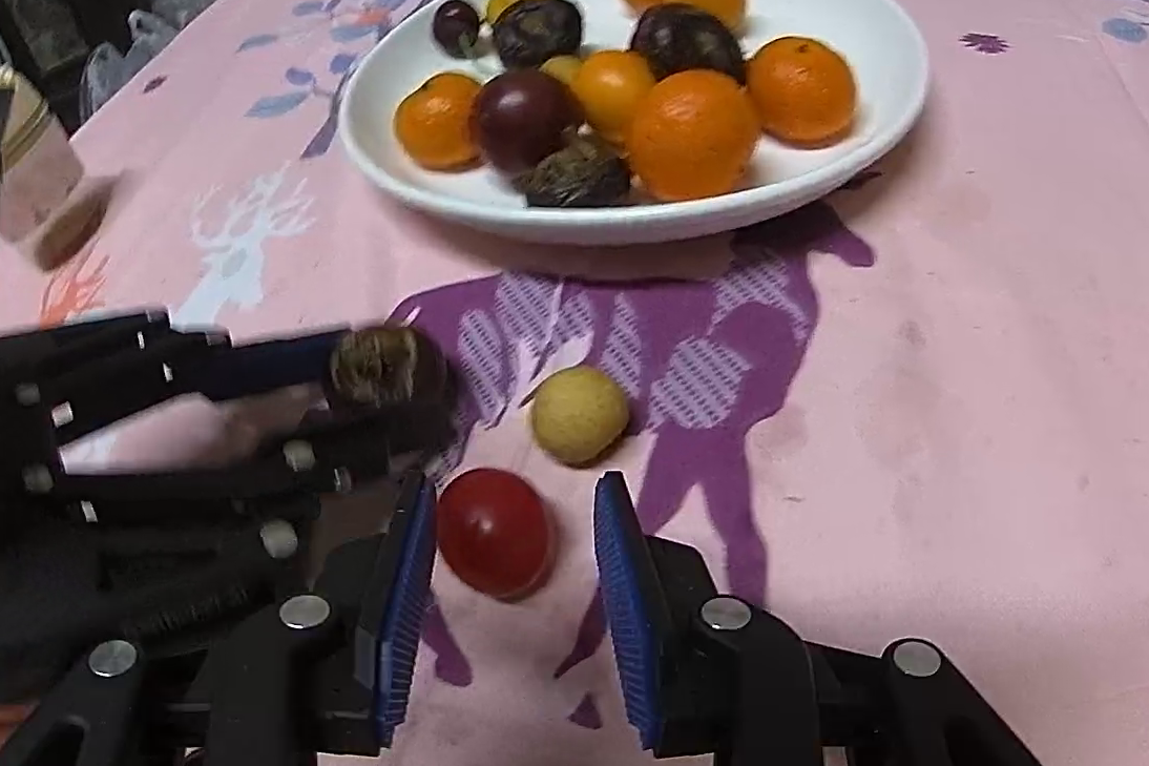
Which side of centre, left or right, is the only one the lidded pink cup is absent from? Right.
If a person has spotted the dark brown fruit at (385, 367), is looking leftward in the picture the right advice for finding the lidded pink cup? Yes.
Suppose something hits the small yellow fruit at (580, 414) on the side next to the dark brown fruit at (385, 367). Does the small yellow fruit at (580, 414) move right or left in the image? Right.
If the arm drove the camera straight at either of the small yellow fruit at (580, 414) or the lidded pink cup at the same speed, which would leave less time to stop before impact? The small yellow fruit.
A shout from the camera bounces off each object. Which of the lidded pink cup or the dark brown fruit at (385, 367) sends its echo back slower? The lidded pink cup.
